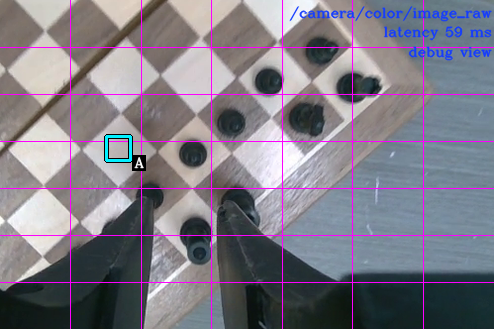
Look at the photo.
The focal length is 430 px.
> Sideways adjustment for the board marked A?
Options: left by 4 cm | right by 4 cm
left by 4 cm
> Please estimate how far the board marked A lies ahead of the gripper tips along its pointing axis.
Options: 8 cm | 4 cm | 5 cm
8 cm
